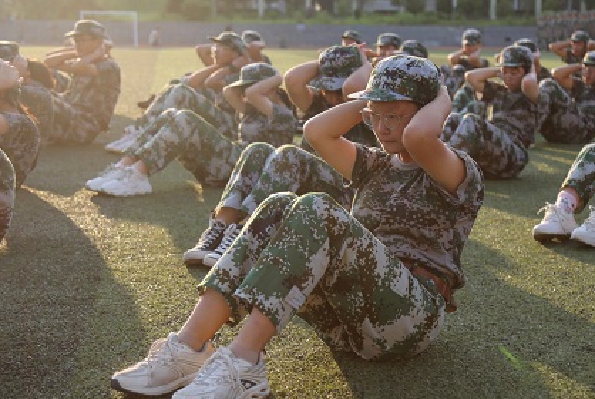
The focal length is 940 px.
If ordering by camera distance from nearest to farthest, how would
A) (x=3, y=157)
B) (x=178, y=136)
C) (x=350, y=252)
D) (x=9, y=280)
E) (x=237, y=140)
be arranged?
(x=350, y=252) < (x=3, y=157) < (x=9, y=280) < (x=178, y=136) < (x=237, y=140)

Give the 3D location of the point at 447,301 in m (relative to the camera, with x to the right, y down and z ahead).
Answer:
(0.74, 0.50, 4.62)

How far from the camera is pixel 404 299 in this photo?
13.9 ft

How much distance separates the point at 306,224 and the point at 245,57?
8.41m

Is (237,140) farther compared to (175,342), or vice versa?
(237,140)

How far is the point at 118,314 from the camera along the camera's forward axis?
5.61 meters

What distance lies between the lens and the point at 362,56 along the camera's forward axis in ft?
23.3

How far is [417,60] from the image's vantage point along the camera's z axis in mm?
4302

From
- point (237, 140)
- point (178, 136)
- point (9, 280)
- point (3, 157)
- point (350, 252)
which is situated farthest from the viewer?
point (237, 140)

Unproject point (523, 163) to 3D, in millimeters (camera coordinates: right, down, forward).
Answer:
(2506, -403, 10379)

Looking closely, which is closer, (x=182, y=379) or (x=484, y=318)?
(x=182, y=379)

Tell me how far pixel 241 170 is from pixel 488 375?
105 inches

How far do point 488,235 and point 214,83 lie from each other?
5283 mm

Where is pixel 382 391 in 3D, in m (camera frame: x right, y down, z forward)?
(0.40, 0.89, 4.40)

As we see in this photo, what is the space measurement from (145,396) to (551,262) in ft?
12.0

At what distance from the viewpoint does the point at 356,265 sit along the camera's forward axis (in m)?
4.04

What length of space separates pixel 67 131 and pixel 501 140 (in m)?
5.73

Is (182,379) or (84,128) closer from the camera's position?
(182,379)

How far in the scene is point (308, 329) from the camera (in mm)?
5316

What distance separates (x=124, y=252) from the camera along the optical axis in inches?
282

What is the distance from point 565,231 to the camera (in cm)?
726

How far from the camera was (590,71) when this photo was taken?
13.8 m

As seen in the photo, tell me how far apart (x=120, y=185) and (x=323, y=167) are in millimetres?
3443
